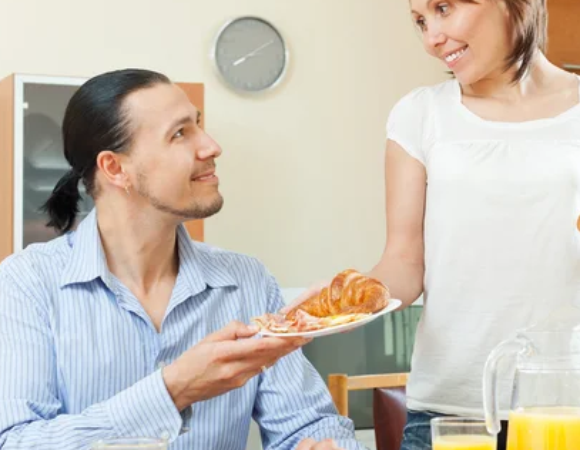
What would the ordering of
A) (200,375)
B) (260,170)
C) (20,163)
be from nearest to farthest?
(200,375) < (20,163) < (260,170)

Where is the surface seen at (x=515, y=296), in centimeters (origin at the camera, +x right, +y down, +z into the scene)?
(35, 11, 181)

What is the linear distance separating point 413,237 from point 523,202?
0.70ft

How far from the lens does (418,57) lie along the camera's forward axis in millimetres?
4533

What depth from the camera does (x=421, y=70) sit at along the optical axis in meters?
4.52

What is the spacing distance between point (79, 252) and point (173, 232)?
0.17 metres

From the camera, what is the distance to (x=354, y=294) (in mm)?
1636

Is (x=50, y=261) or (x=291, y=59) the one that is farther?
(x=291, y=59)

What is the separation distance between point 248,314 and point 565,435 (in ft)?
2.64

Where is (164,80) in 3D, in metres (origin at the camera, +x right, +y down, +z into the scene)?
(-0.21, -0.25, 2.02)

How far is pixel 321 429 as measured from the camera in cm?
179

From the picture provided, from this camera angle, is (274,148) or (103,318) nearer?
(103,318)

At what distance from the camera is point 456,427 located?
1.32 metres

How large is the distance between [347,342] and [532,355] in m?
2.63

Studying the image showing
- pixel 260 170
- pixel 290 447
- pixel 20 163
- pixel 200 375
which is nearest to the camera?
pixel 200 375

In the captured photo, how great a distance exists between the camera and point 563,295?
5.97ft

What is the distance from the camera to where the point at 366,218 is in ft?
14.5

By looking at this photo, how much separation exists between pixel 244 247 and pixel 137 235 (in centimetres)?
236

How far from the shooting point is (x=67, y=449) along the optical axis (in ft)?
5.07

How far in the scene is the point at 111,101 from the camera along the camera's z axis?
1.99 metres

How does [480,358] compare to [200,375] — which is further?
[480,358]

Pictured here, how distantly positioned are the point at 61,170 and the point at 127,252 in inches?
70.2

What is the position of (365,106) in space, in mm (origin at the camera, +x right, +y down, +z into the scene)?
(285, -449, 4442)
